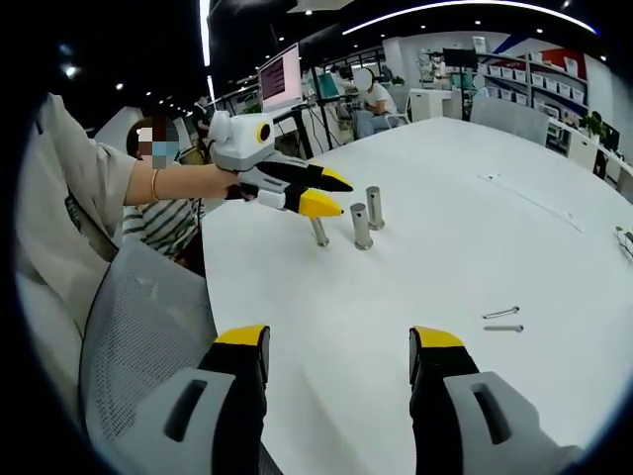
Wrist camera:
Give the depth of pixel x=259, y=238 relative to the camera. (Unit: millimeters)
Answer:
I'd say 368 mm.
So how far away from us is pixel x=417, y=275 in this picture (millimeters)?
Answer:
Roughly 235 mm.
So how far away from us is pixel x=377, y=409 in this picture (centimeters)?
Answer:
It's about 13.5 cm away.
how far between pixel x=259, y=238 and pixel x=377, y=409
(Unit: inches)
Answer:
Best guess: 12.8 in.
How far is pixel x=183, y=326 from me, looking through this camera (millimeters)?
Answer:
Around 214 mm.
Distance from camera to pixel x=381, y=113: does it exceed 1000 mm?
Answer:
yep
